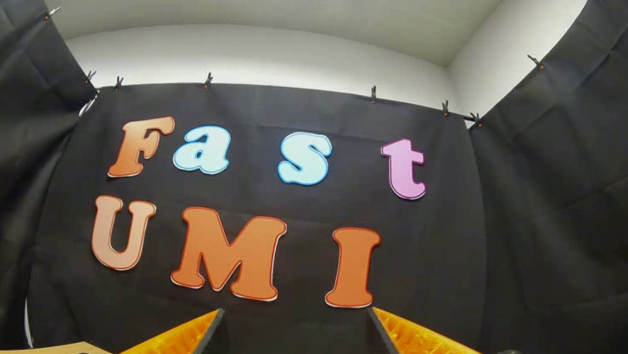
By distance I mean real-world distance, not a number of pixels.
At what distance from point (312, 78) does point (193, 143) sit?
112.5cm

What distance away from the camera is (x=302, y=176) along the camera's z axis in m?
0.922

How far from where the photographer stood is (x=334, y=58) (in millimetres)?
1956

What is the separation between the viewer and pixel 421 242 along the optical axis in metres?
0.838

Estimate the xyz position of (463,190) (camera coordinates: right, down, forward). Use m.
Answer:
(0.578, 0.049, 0.964)

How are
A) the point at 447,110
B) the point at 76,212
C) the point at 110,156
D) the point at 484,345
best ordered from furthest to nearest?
1. the point at 447,110
2. the point at 110,156
3. the point at 76,212
4. the point at 484,345

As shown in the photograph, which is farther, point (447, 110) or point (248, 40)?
point (248, 40)

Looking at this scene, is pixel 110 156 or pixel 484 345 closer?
pixel 484 345

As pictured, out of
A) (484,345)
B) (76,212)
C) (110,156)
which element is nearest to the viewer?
(484,345)

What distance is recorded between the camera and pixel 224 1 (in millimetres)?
1813

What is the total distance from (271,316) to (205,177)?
562 mm

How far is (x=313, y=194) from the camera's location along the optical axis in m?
0.887

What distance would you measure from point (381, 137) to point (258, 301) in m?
0.802

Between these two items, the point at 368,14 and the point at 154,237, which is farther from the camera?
the point at 368,14

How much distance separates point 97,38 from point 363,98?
9.563 ft

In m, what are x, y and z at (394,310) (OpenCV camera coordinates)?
(0.246, 0.449, 0.717)

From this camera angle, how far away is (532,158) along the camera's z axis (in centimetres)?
78.6

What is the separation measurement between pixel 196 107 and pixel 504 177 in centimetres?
131.1

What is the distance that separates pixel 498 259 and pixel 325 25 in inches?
89.00

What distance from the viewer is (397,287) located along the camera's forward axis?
754 millimetres

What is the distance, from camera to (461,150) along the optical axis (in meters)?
1.084

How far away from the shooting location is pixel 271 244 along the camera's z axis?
784mm

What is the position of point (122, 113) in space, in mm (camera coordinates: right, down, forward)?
(-927, -383, 1101)
